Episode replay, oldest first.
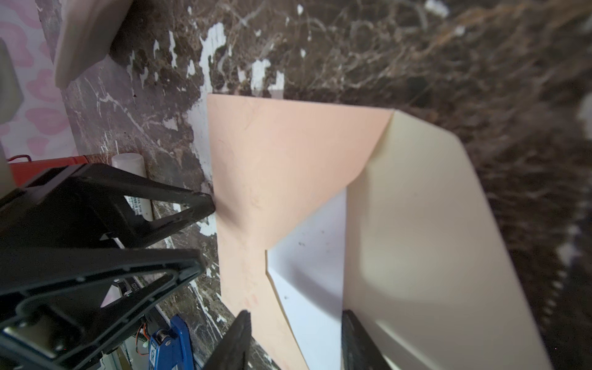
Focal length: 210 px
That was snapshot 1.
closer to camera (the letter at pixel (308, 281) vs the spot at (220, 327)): letter at pixel (308, 281)
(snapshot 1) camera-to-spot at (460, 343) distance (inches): 2.8
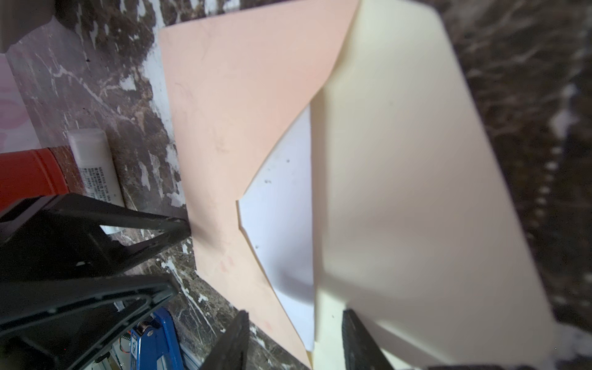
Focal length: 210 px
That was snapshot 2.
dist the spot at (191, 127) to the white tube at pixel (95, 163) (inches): 5.5
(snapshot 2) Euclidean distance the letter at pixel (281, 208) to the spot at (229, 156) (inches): 1.5
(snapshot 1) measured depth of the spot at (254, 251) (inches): 5.1
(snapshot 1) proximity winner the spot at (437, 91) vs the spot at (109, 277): spot at (437, 91)
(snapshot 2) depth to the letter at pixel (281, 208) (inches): 3.9
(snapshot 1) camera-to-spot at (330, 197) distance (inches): 3.4
